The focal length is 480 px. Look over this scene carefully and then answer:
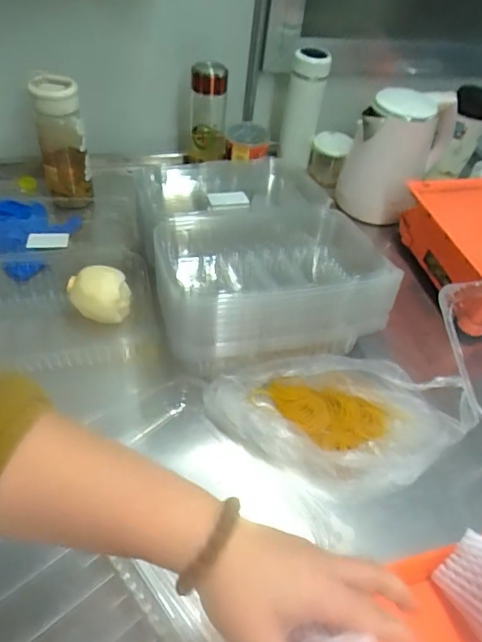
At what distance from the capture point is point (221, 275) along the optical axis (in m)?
0.673

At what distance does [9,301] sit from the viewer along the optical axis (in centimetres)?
69.0

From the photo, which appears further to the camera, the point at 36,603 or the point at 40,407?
the point at 36,603

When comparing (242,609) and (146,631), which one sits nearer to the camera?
(242,609)

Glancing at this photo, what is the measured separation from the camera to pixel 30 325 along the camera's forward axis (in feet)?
2.327

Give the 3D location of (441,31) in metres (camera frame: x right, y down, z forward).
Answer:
(0.429, -0.620, 1.036)

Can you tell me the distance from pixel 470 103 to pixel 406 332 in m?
0.439

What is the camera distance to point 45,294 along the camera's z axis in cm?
70.1

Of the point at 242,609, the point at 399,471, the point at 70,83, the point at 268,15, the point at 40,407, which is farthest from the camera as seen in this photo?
the point at 268,15

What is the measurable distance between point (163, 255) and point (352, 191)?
0.458m

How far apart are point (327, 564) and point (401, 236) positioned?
0.658m

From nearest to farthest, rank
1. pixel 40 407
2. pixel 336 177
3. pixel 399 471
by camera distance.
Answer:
pixel 40 407 → pixel 399 471 → pixel 336 177

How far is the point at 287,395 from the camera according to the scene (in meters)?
0.611

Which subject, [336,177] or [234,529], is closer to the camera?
[234,529]

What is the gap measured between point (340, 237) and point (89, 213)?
1.452 ft

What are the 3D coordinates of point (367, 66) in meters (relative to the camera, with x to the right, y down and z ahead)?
(0.242, -0.487, 0.928)

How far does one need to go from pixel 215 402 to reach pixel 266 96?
652 mm

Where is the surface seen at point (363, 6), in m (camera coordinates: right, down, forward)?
(0.234, -0.598, 0.921)

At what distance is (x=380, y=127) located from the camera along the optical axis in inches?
30.54

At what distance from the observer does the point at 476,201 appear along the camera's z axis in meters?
0.777

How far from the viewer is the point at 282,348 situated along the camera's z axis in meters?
0.587

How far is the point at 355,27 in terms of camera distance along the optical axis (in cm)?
95.7

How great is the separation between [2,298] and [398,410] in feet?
1.841
